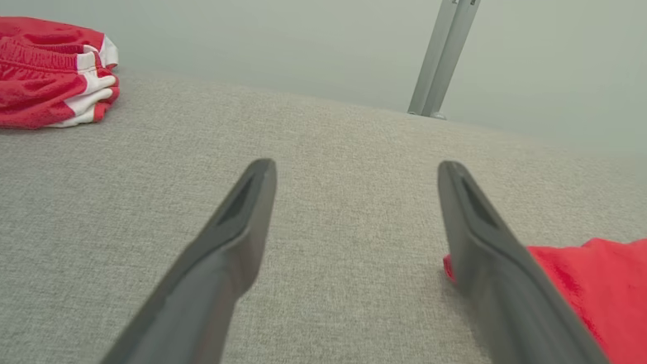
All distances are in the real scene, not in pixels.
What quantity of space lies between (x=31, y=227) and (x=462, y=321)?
26.3cm

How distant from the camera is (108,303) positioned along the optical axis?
0.218 m

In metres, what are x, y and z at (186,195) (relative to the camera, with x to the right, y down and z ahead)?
(-0.095, 0.009, 0.286)

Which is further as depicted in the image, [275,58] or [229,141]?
[275,58]

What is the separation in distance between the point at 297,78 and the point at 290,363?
63.6 centimetres

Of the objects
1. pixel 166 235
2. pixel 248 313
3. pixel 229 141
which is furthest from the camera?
pixel 229 141

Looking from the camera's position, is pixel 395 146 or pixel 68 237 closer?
pixel 68 237

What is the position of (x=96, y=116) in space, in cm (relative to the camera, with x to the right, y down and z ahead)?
(-18.8, -5.5, 33.6)

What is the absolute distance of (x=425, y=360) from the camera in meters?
0.222

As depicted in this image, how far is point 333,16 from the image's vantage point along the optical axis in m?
0.706

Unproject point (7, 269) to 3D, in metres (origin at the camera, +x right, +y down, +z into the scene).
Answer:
(-0.170, 0.047, 0.223)

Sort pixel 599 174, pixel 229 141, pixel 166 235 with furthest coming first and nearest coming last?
1. pixel 599 174
2. pixel 229 141
3. pixel 166 235

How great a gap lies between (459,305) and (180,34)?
67.3cm

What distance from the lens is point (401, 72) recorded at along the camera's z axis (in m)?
0.772

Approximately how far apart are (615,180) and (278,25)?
0.572 metres

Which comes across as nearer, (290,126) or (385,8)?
(290,126)

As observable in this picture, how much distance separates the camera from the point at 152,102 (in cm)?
39.0

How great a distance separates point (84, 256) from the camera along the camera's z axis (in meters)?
0.236

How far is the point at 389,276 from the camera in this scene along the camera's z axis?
0.260m

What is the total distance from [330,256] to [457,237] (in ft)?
0.596

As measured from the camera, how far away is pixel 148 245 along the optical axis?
249 millimetres

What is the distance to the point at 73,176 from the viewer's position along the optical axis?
0.933ft

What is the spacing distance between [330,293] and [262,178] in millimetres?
163
